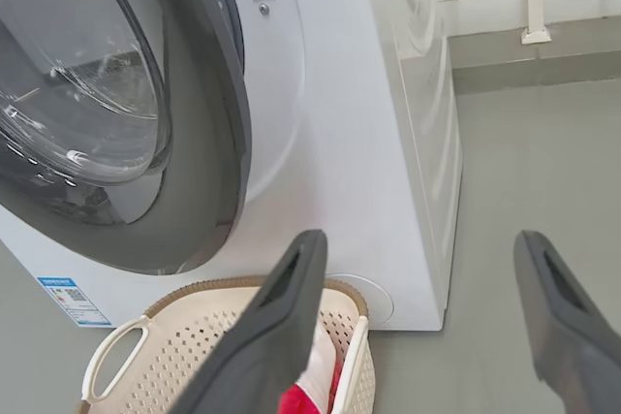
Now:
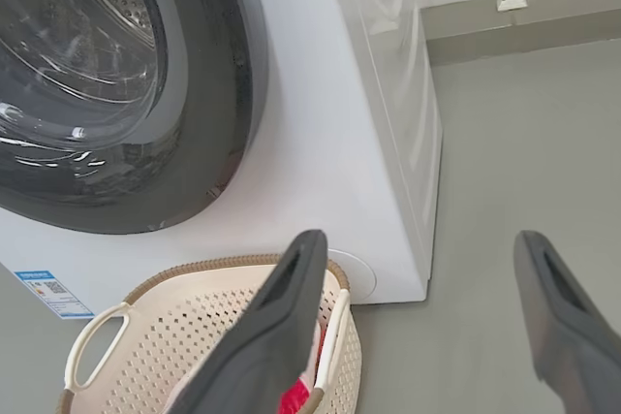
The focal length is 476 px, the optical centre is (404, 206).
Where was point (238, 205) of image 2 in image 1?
[264, 226]
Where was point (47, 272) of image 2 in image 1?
[69, 280]
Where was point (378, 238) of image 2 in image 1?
[399, 267]
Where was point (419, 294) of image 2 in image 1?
[436, 324]
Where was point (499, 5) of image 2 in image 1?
[523, 38]
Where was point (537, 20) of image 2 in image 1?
[561, 55]
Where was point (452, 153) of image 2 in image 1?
[472, 182]
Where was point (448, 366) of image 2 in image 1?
[461, 399]
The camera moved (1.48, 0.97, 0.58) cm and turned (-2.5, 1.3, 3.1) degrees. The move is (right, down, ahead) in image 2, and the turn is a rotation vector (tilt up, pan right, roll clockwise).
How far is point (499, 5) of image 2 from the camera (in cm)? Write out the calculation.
Same point in image 1: (523, 38)
Lens distortion: small
Corrected for the turn = (523, 38) rotated by (2.5, -1.3, -3.1) degrees = (504, 9)
Shift in x = 504 - 499 = 5 px, too small to triangulate
Depth by eye ≈ 126.2 cm
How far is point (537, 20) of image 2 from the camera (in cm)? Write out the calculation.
Same point in image 1: (561, 55)
Lens distortion: small
Corrected for the turn = (561, 55) rotated by (2.5, -1.3, -3.1) degrees = (542, 25)
Shift in x = 542 - 537 = 5 px, too small to triangulate
Depth by eye ≈ 117.8 cm
